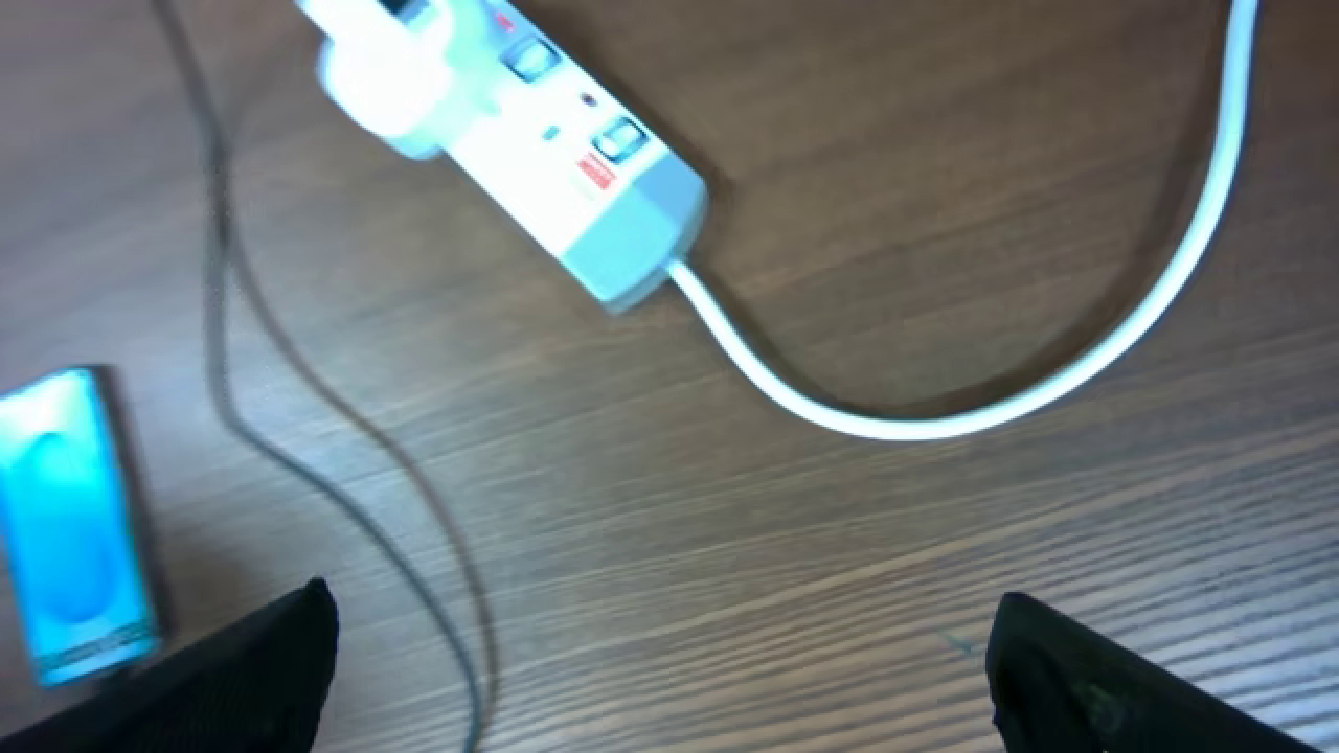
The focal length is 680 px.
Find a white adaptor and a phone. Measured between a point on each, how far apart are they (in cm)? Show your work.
White adaptor: at (444, 72), depth ~ 26.1 cm
Phone: at (80, 586), depth ~ 32.3 cm
Gap across the image ~ 29.3 cm
Depth gap = 32.3 - 26.1 = 6.2 cm
Total distance = sqrt(gap across the image**2 + depth gap**2) = sqrt(29.3**2 + 6.2**2) = 29.9 cm
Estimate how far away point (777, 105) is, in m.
0.296
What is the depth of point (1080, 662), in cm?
7.5
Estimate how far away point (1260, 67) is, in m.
0.266
